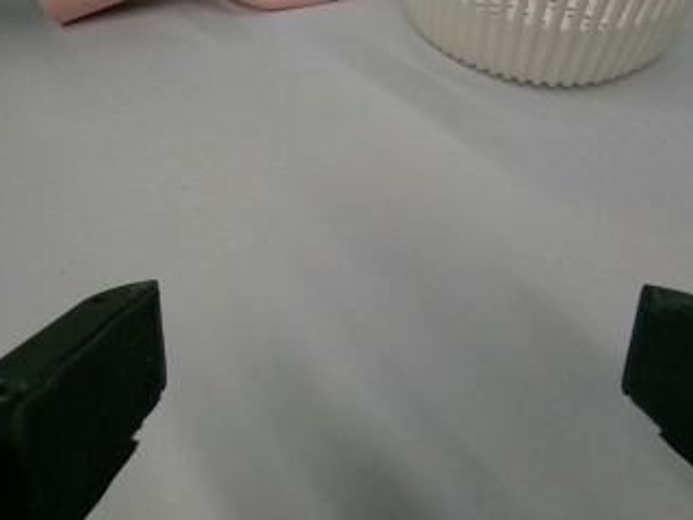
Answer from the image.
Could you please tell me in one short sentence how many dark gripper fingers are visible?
There are two dark gripper fingers visible.
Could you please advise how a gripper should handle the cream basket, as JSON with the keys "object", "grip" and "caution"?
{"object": "cream basket", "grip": "move closer, then hold the side wall or rim gently", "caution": "avoid squeezing hard, as the slotted sides may bend or crack"}
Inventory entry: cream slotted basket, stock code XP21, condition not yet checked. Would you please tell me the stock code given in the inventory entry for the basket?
Stock code XP21.
Camera distance of the spot at (228,92)? (Unit: cm)
24.7 cm
what depth is the spot at (139,89) at
(Unit: cm)
25.4 cm
What's the range from the camera to the basket seen at (548,37)? (Unit: cm)
20.6 cm
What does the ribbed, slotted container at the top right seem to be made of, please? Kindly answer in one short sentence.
It seems to be made of plastic.
